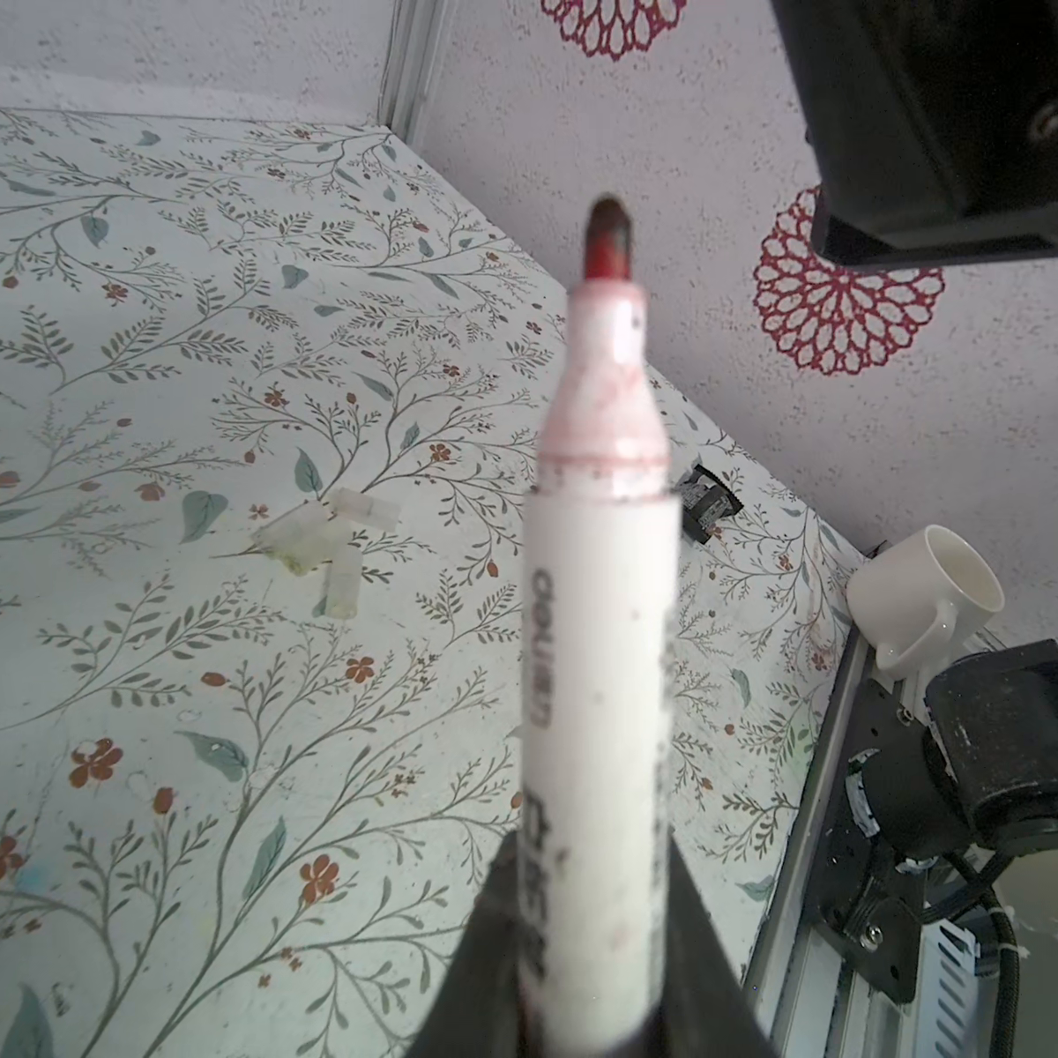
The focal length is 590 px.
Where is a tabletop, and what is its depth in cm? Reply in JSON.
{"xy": [70, 642], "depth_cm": 25.2}
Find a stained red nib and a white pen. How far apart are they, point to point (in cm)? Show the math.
Stained red nib: pixel (608, 241), depth: about 5.5 cm
White pen: pixel (597, 642), depth: about 5.2 cm
Difference across the image: about 3.4 cm
Depth difference = 5.5 - 5.2 = 0.3 cm
Total distance = sqrt(difference across the image^2 + depth difference^2) = sqrt(3.4^2 + 0.3^2) = 3.4 cm
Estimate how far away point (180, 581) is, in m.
0.287
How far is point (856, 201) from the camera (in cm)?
9.1
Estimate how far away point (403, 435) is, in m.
0.410
